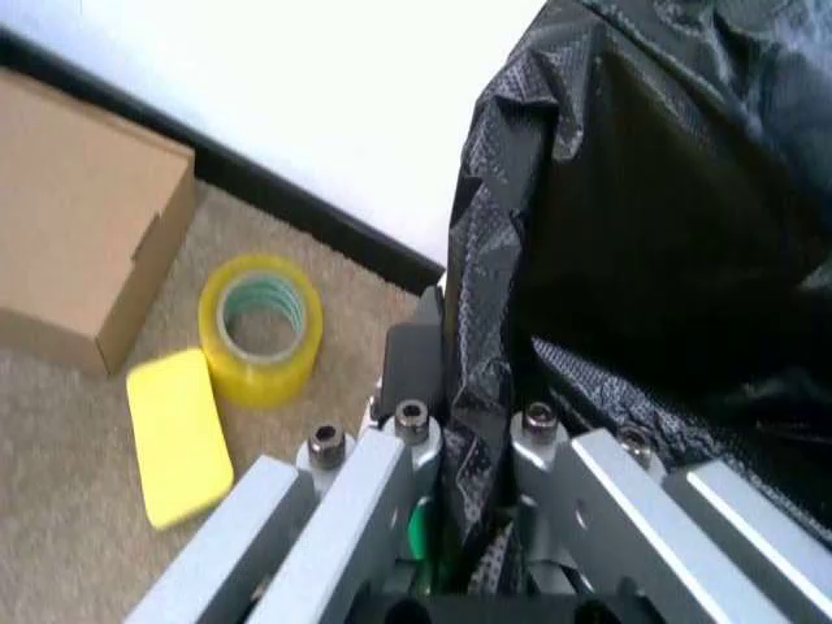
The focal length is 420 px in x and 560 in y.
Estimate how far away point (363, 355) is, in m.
0.50
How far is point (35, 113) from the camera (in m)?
0.42
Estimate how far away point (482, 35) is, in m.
0.36
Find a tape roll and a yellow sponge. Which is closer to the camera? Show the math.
Tape roll: pixel (255, 380), depth ≈ 40.4 cm
Yellow sponge: pixel (186, 471), depth ≈ 36.0 cm
Compare the depths: 36.0 < 40.4
Answer: yellow sponge
